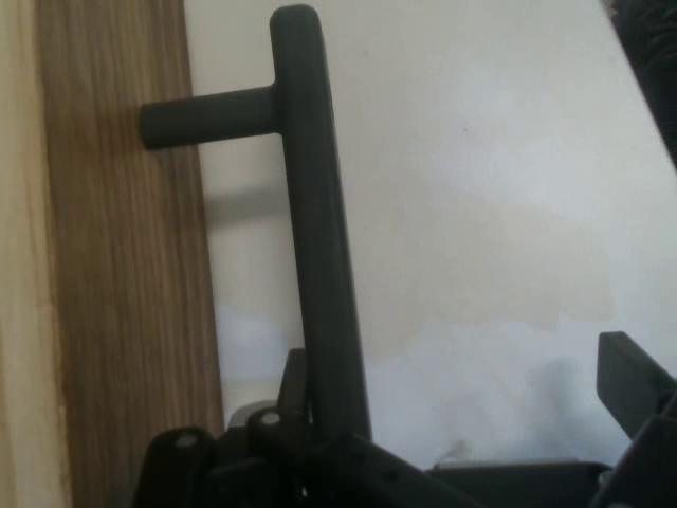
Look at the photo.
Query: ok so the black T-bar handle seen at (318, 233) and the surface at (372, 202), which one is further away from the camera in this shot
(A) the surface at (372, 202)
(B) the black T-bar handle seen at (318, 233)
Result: (A) the surface at (372, 202)
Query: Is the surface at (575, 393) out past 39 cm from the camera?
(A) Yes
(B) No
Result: (B) No
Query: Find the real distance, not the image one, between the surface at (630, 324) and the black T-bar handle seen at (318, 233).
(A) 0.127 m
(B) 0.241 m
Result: (A) 0.127 m
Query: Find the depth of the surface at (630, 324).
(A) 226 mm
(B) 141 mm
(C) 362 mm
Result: (A) 226 mm
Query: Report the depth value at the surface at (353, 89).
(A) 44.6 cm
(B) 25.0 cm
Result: (B) 25.0 cm
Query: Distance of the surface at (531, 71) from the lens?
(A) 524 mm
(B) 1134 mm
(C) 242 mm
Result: (C) 242 mm
